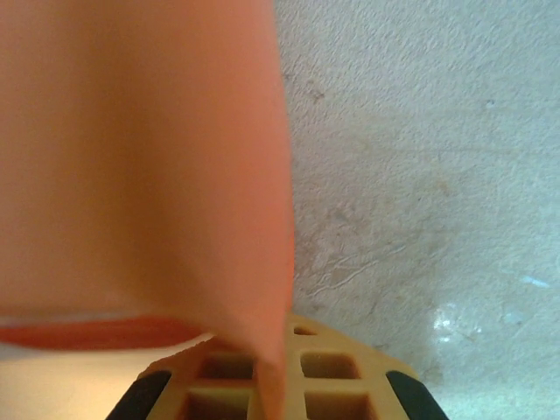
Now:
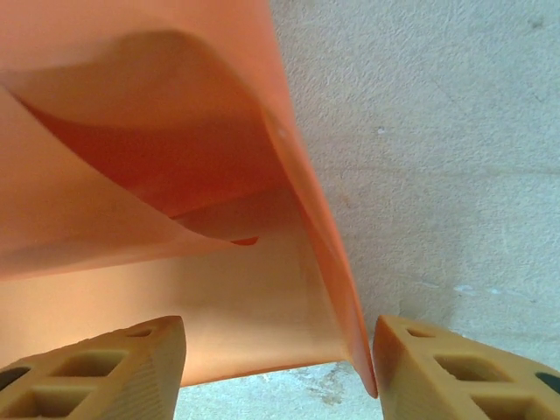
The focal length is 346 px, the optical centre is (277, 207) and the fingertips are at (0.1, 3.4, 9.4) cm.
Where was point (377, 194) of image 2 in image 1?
[482, 179]
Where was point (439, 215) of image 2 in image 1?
[557, 202]
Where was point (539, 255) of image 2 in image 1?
out of view
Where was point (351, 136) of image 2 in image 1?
[453, 111]
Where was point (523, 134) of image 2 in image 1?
out of view
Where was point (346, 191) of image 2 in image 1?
[444, 176]
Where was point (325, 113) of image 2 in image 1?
[423, 85]
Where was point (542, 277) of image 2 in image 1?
out of view
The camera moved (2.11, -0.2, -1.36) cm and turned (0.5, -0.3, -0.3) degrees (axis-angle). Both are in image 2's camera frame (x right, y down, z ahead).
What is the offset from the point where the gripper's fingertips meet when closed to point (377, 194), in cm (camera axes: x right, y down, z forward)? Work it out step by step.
Match in image 1: (482, 179)
Lens distortion: small
Corrected for the turn = (482, 179) rotated by (-0.5, 0.3, 0.3) degrees = (484, 183)
Disparity in x = 484 - 377 = 107 px
Pixels from centre = 484 - 277 = 207 px
Depth = (focal length · move right - pixels from centre · move ahead) / disparity = (346 · 2.11 - 207 · (-1.36)) / 107 = (730.06 - (-281.52)) / 107 = 1011.58 / 107 = 9.5 cm
Right of the camera = (x - centre x) · depth / focal length = (377 - 277) · 9.5 / 346 = 2.7 cm
Down from the camera = (y - centre y) · depth / focal length = (194 - 207) · 9.5 / 346 = -0.4 cm
From the fingertips = (right, down, depth) - fingertips = (2.7, -0.4, 9.5) - (0.1, 3.4, 9.4) = (2.6, -3.8, 0.1) cm
Would the fingertips close on that exact spot? no
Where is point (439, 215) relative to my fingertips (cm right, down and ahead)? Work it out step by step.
Match in image 1: (557, 202)
Lens distortion: small
Corrected for the turn = (557, 202) rotated by (-0.5, 0.3, 0.3) degrees = (560, 206)
Disparity in x = 560 - 439 = 121 px
Pixels from centre = 560 - 277 = 283 px
Depth = (focal length · move right - pixels from centre · move ahead) / disparity = (346 · 2.11 - 283 · (-1.36)) / 121 = (730.06 - (-384.88)) / 121 = 1114.94 / 121 = 9.2 cm
Right of the camera = (x - centre x) · depth / focal length = (439 - 277) · 9.2 / 346 = 4.3 cm
Down from the camera = (y - centre y) · depth / focal length = (215 - 207) · 9.2 / 346 = 0.2 cm
From the fingertips = (right, down, depth) - fingertips = (4.3, 0.2, 9.2) - (0.1, 3.4, 9.4) = (4.2, -3.2, -0.2) cm
Would the fingertips close on that exact spot? no
